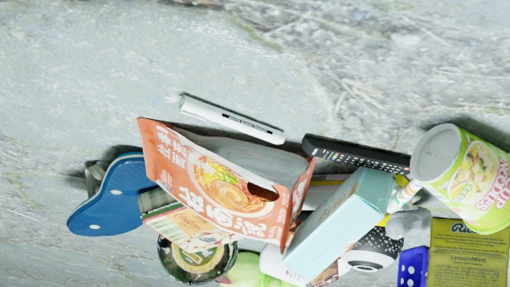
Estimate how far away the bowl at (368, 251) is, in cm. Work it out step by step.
Edges: (346, 261), (384, 227)
True size: about 8.7 cm
Size in the image = sqrt((384 - 346)^2 + (261 - 227)^2) = 51 px
Focal length: about 740 px
Distance from the camera = focal length * true size / size in the image = 740 * 8.7 / 51 = 126.2 cm
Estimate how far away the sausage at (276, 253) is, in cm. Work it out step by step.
Edges: (260, 250), (346, 248)
True size: about 15.0 cm
Size in the image = sqrt((346 - 260)^2 + (250 - 248)^2) = 86 px
Distance from the camera = focal length * true size / size in the image = 740 * 15.0 / 86 = 129.1 cm
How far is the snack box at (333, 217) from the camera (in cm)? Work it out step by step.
Edges: (291, 271), (391, 174)
True size: about 18.1 cm
Size in the image = sqrt((391 - 291)^2 + (271 - 174)^2) = 139 px
Distance from the camera = focal length * true size / size in the image = 740 * 18.1 / 139 = 96.4 cm
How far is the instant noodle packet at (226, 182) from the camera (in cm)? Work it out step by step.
Edges: (137, 120), (313, 173)
True size: about 23.9 cm
Size in the image = sqrt((313 - 137)^2 + (173 - 120)^2) = 184 px
Distance from the camera = focal length * true size / size in the image = 740 * 23.9 / 184 = 96.1 cm
